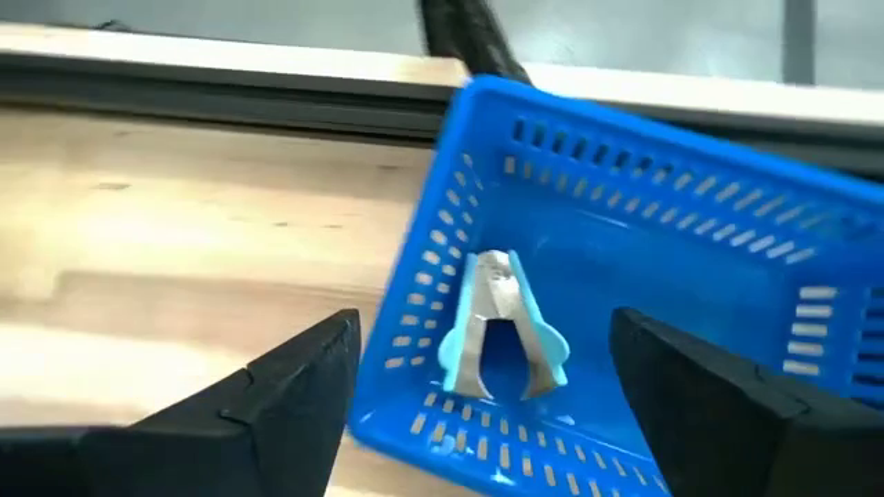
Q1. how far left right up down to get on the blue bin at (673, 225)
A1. 3.0 in to the right / 0.2 in up

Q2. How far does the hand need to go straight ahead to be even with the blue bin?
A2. 2.7 in

